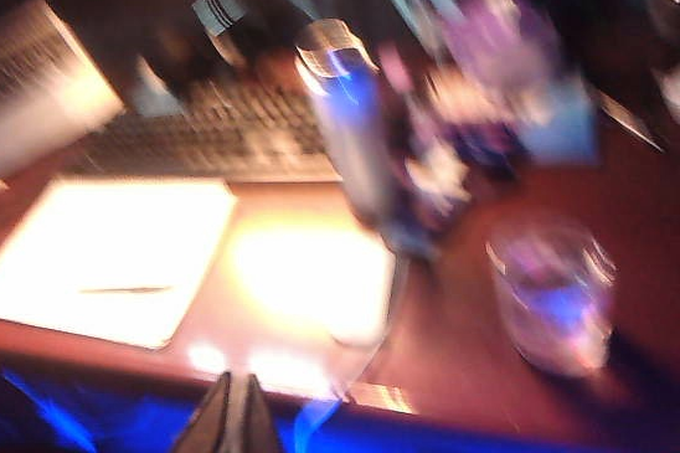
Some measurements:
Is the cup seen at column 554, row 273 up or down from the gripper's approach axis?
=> Down
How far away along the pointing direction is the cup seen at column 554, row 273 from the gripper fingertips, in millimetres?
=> Approx. 292 millimetres
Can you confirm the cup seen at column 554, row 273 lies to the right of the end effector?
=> Yes
